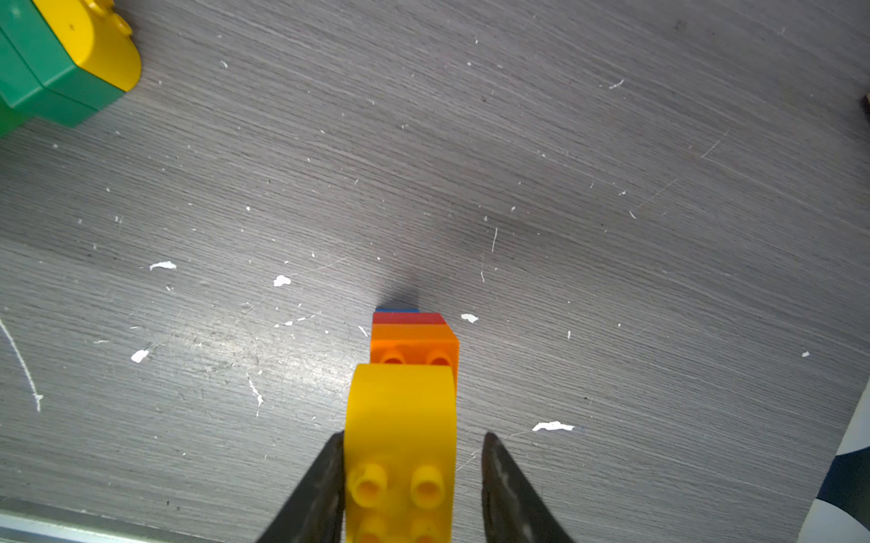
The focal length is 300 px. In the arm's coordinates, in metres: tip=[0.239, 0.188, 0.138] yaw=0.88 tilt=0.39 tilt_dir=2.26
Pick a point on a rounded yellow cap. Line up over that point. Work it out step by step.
Rounded yellow cap: at (400, 413)
Spot straight below the gripper: (421, 447)
Gap right in the image ≈ -0.006 m
Gap up in the image ≈ 0.017 m
Image right, in the arm's axes = (cos(yaw), sin(yaw)) = (cos(0.88), sin(0.88)) = (0.637, 0.771)
Image up, in the arm's axes = (-sin(yaw), cos(yaw)) = (-0.771, 0.637)
Move = gap right × image right + gap up × image up = -0.006 × (0.637, 0.771) + 0.017 × (-0.771, 0.637) = (-0.017, 0.006) m
Goal = tip + move = (0.239, 0.188) + (-0.017, 0.006) = (0.222, 0.194) m
Distance to move = √((-0.017)² + 0.006²) = 0.018 m
Lined up to begin with (within 0.02 m)? 0.018 < 0.02, so yes
